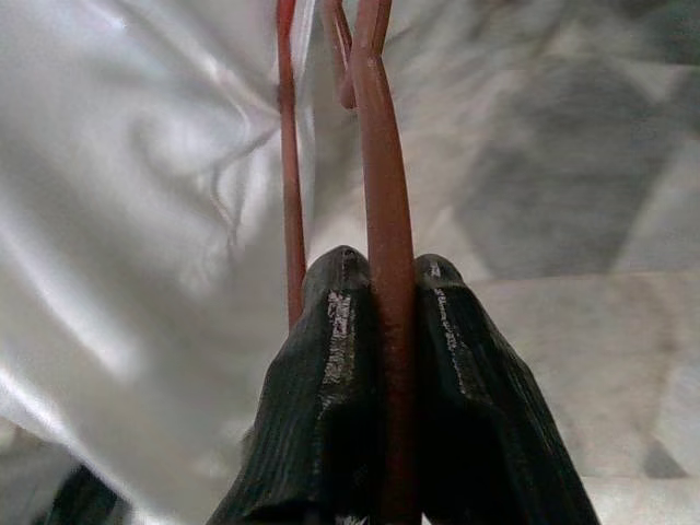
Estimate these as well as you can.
### Compare pixel <517, 54> with pixel <686, 347>: which one is closer to the camera?
Pixel <686, 347>, I think.

### closer to camera: pixel <613, 398> or pixel <671, 173>?
Pixel <613, 398> is nearer the lens.

### depth check: pixel <301, 366> vs pixel <640, 174>, which is farther
The more distant is pixel <640, 174>.

### From the viewpoint of this shot, is pixel <415, 41> under 500 millimeters away? Write 1 for yes and 0 for no.
0

### Work out how far pixel <517, 54> is from pixel <613, 398>. [millimeters]
approx 686 millimeters

